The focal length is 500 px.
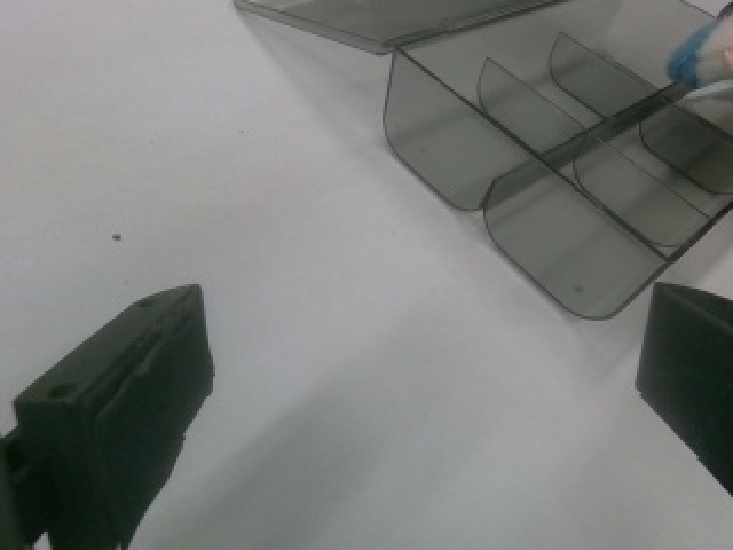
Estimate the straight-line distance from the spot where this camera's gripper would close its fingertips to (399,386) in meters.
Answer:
0.047

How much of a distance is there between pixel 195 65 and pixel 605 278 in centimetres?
19.9

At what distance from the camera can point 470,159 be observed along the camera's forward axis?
0.180 m

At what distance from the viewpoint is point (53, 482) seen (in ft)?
0.201

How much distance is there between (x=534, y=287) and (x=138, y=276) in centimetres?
13.8

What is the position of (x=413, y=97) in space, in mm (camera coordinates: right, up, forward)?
(18, 67, 188)

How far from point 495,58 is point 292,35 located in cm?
10.6

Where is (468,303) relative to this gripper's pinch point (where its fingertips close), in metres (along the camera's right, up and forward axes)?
(0.024, -0.002, 0.061)

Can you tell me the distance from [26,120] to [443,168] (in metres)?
0.163

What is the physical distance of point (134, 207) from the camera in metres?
0.177

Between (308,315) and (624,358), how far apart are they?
11.0 centimetres

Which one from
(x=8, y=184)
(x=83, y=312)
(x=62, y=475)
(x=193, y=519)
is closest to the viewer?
(x=62, y=475)

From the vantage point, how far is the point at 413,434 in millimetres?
144

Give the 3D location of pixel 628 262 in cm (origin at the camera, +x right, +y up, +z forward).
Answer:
(7.9, 0.4, 14.7)

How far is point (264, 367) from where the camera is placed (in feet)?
0.489

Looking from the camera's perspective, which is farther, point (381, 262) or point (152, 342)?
point (381, 262)

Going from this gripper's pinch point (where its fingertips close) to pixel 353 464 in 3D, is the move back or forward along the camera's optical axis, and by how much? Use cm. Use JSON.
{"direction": "forward", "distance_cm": 2.3}

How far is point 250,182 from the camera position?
0.193 meters

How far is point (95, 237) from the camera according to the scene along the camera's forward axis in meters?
0.167

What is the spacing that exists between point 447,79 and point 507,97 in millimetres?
31

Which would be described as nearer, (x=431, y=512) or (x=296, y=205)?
(x=431, y=512)

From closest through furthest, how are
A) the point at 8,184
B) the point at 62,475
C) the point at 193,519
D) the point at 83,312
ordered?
the point at 62,475, the point at 193,519, the point at 83,312, the point at 8,184

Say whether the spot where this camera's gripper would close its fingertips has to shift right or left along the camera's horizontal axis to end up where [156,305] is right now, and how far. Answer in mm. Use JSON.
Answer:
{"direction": "left", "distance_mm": 46}

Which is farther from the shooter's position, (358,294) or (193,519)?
(358,294)

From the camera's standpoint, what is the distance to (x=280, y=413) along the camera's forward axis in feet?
0.464

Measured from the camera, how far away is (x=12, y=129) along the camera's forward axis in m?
0.190

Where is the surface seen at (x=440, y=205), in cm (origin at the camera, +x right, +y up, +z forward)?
(3.0, 2.8, 20.1)
